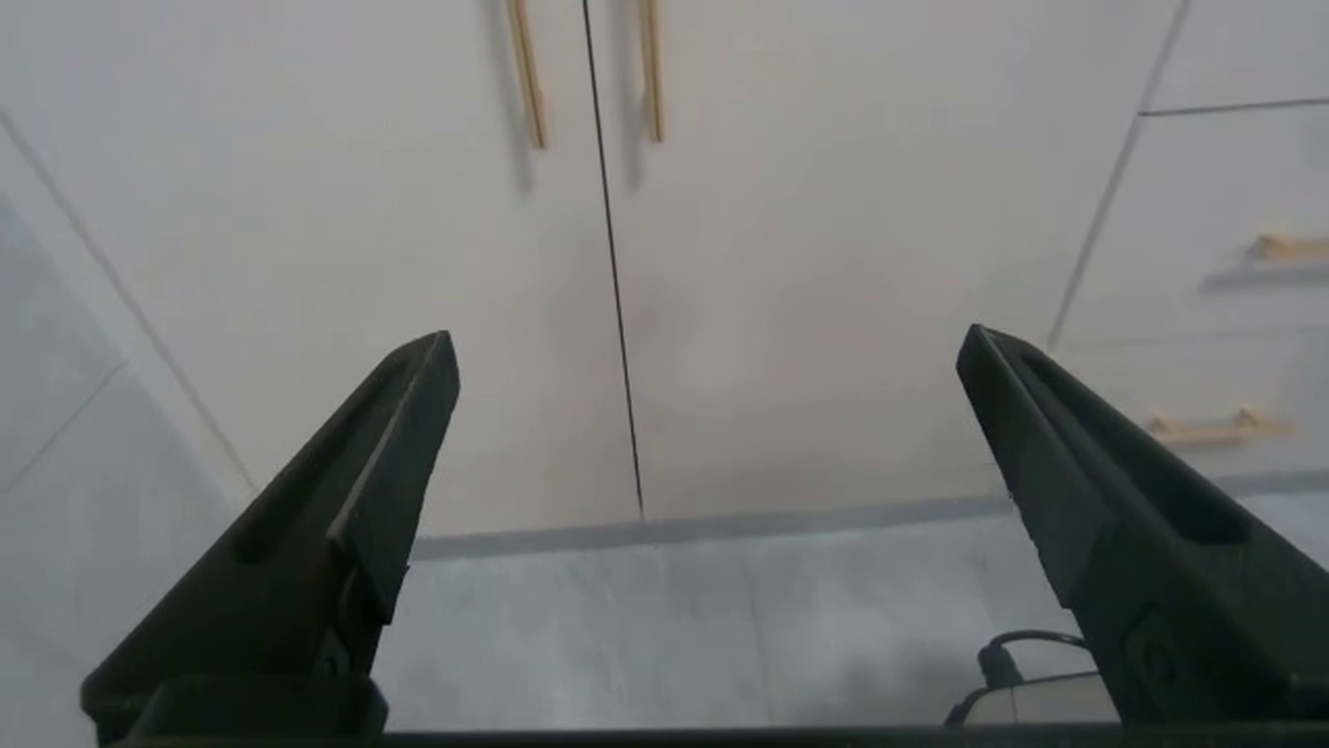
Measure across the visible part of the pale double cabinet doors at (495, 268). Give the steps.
Actual span ≈ 80.4 cm
Opposite edges: (109, 268), (1072, 268)
Span in the image = 1072 - 109 = 963 px
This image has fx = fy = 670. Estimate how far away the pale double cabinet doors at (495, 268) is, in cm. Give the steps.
Distance = focal length × actual span / span in the image = 670 × 80.4 / 963 = 55.9 cm
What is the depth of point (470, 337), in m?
0.588
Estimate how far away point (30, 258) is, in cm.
48.1
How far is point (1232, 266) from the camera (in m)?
0.621
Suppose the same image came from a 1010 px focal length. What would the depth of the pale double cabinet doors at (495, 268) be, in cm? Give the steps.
Distance = focal length × actual span / span in the image = 1010 × 80.4 / 963 = 84.3 cm
